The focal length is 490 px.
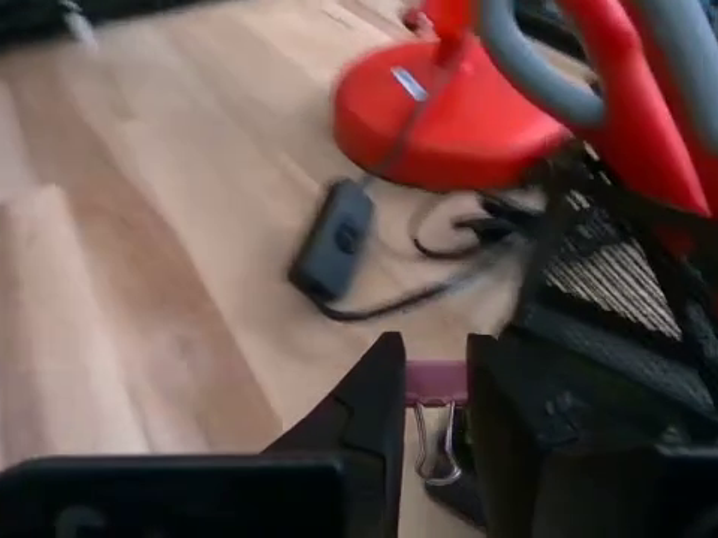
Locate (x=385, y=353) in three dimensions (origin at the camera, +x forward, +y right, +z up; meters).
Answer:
(0.092, 0.005, -0.016)

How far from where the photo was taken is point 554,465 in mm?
55

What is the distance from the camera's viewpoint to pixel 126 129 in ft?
1.052

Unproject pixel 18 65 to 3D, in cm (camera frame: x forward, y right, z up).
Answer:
(38.8, -26.2, 15.7)

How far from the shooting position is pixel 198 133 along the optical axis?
314 millimetres

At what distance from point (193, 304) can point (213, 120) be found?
0.156 metres

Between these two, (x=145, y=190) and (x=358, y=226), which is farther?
(x=145, y=190)

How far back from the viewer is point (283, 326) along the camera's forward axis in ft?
0.688

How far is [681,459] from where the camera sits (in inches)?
1.36

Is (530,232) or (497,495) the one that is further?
(530,232)

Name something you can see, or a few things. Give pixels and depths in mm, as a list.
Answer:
- small pink clip (434,392): 99 mm

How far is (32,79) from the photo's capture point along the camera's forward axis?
370mm

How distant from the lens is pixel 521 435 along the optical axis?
0.064 m

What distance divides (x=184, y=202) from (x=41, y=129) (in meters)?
0.135

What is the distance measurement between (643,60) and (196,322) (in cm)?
18.5

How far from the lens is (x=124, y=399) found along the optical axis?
0.621 feet

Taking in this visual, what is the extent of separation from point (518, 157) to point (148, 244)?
7.68 inches

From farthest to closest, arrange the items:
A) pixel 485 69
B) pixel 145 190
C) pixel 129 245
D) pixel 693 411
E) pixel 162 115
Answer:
1. pixel 162 115
2. pixel 485 69
3. pixel 145 190
4. pixel 129 245
5. pixel 693 411
